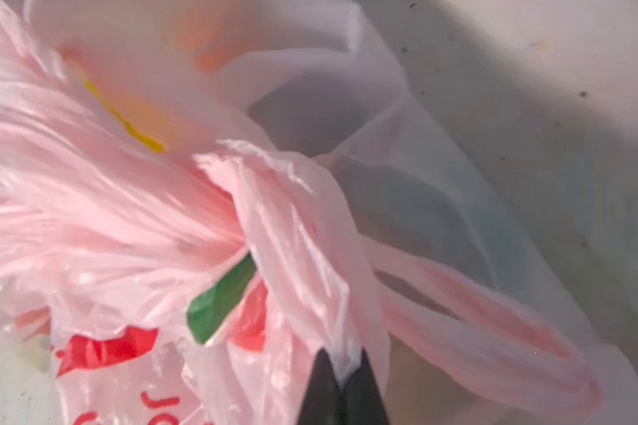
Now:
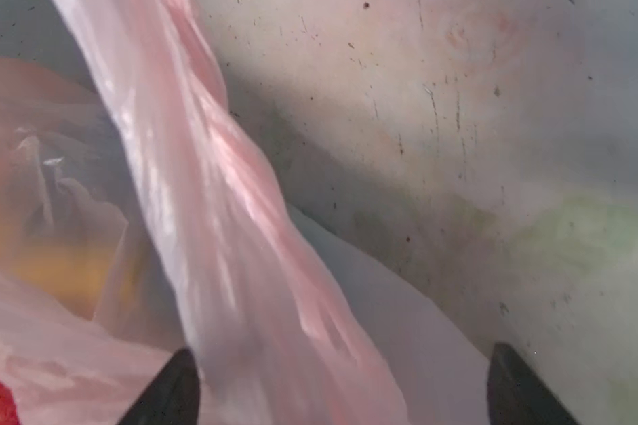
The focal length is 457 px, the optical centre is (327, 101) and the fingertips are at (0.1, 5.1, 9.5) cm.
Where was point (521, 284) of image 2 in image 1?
out of view
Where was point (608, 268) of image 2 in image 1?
out of view
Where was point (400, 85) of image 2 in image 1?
[599, 182]
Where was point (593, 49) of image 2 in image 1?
out of view
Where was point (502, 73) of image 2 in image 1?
out of view
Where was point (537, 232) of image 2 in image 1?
out of view
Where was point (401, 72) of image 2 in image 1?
[603, 170]
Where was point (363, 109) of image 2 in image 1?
[554, 190]
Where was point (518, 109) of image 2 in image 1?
out of view
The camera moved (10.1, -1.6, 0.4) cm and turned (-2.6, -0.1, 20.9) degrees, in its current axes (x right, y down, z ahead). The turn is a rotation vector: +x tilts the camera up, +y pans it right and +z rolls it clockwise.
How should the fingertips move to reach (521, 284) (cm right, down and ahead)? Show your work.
Same point in image 1: out of view, so can't triangulate
Estimated depth ≈ 19.3 cm
Right of the camera ≈ 8.2 cm
Down from the camera ≈ 7.2 cm
Offset = (right, down, depth) − fingertips = (8.2, 7.2, 19.3) − (0.1, 5.1, 9.5) = (8.1, 2.1, 9.8) cm
Would the fingertips close on that exact spot? no
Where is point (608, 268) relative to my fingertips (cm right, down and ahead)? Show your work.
Same point in image 1: out of view, so can't triangulate
Estimated depth ≈ 18.4 cm
Right of the camera ≈ 11.3 cm
Down from the camera ≈ 6.3 cm
Offset = (right, down, depth) − fingertips = (11.3, 6.3, 18.4) − (0.1, 5.1, 9.5) = (11.2, 1.2, 8.9) cm
Would the fingertips close on that exact spot? no
